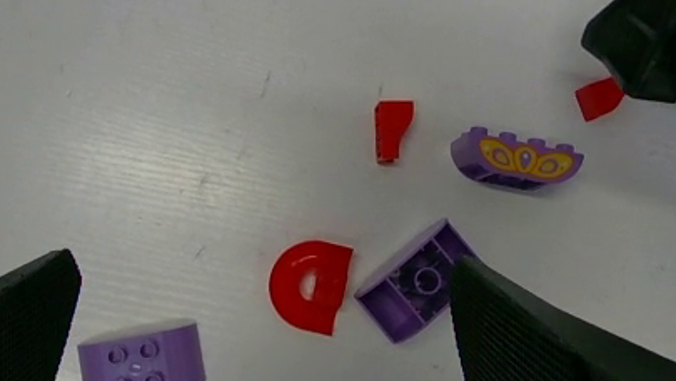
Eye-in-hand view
Nudging the light purple plate at 142,361 so it sits further from the image's vertical centre line means moving it which way, right or left?
left

Wiping the photo from its right edge toward its left edge, which gets reached sooner, the red half-disc or the purple square brick at 416,283?
the purple square brick

In the image, which direction should the purple square brick at 416,283 be nudged to increase its distance from the red half-disc, left or right?
right

